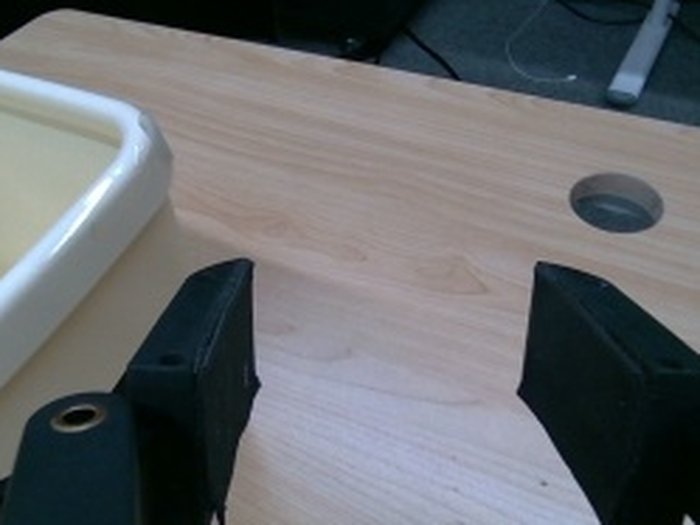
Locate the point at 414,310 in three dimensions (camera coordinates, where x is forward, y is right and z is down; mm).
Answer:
(309, 32, 24)

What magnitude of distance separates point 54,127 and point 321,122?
0.234m

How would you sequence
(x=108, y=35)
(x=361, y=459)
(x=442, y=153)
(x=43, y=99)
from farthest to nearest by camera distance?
(x=108, y=35), (x=442, y=153), (x=361, y=459), (x=43, y=99)

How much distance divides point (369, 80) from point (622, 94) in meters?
1.154

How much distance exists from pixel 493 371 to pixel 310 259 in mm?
117

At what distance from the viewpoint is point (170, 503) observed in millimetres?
74

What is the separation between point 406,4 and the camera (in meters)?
1.694

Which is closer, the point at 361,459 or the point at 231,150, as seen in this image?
the point at 361,459

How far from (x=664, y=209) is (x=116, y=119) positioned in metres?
0.290

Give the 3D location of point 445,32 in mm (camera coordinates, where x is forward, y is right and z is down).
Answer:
(1717, 267, -646)

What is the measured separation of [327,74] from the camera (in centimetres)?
46.4

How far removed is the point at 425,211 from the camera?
355 mm

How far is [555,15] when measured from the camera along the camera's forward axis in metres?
1.724

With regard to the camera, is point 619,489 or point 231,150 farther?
point 231,150

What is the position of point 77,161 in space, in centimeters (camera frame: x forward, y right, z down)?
(21.8, -9.8, -3.7)

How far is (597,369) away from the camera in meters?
0.080

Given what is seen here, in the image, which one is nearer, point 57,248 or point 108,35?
point 57,248

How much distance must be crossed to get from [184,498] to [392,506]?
188 millimetres

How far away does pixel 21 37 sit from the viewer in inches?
21.98

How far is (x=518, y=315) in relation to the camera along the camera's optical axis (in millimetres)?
301

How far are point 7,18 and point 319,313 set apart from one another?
1.051 metres

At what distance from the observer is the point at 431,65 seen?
5.275 feet

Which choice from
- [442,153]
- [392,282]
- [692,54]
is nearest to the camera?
[392,282]
